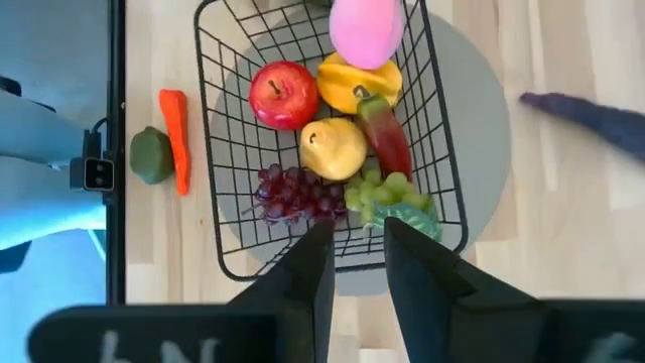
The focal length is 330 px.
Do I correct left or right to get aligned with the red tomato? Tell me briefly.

From what I can see, left.

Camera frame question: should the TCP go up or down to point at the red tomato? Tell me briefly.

Shift up.

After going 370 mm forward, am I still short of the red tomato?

No

